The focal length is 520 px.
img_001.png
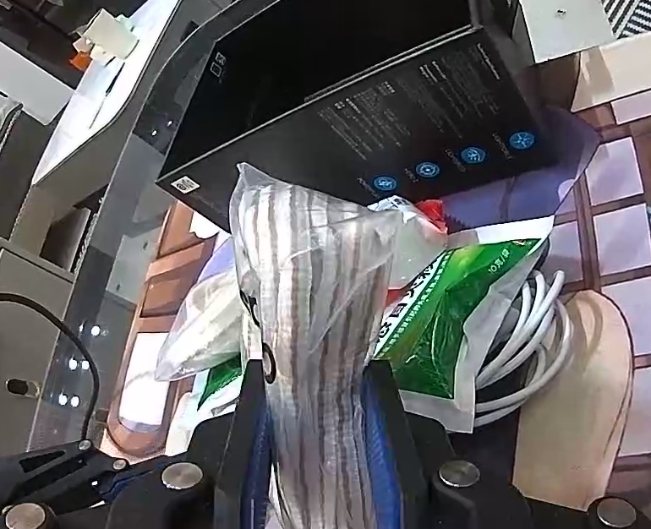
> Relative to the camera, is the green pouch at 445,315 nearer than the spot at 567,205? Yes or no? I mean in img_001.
Yes
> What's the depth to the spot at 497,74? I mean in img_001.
163 mm
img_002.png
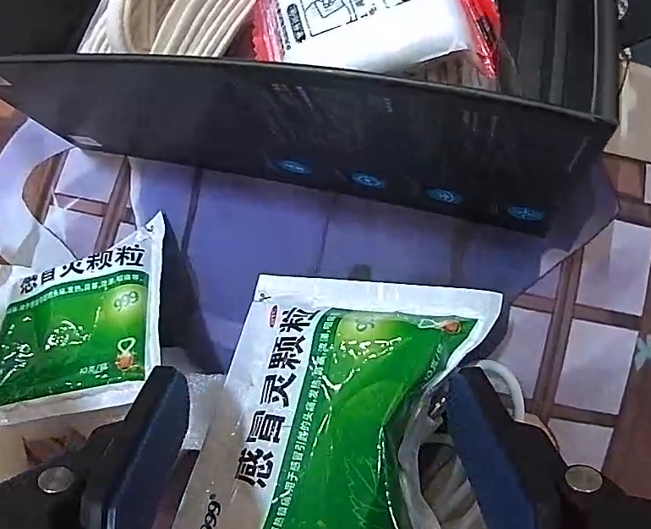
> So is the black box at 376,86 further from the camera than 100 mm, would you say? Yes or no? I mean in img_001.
Yes
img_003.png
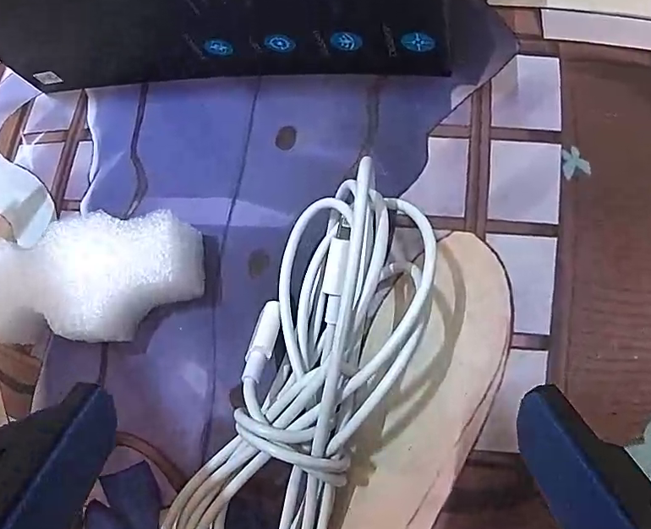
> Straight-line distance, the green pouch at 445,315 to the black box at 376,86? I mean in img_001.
84 mm
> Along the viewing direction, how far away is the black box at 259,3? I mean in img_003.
131 mm
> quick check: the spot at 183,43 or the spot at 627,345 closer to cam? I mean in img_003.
The spot at 627,345
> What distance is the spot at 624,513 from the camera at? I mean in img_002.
65 mm
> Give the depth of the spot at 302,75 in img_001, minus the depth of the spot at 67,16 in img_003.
182 mm
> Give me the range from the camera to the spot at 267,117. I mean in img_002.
114 mm
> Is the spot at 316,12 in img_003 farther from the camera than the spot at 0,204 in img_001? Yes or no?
No
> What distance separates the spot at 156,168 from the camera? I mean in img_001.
562 mm
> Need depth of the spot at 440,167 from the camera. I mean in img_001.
211 mm
